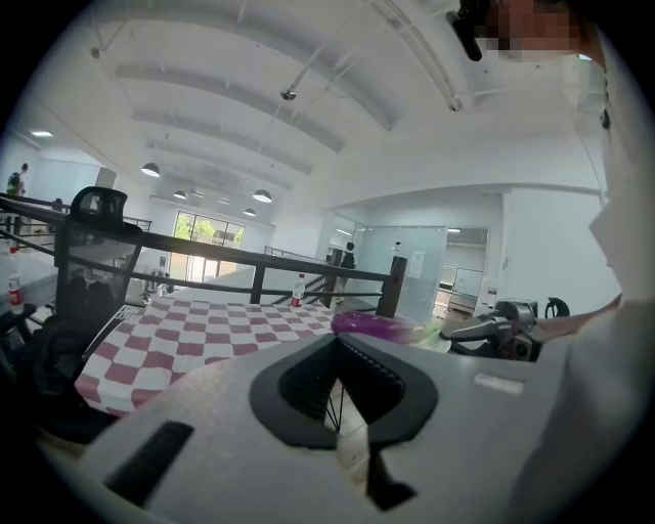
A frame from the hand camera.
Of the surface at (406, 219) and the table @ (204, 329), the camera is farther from the surface at (406, 219).
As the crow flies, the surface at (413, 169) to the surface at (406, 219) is 7.2 feet.
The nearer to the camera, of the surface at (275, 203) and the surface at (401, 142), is the surface at (401, 142).
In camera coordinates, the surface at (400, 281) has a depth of 6.8 feet.
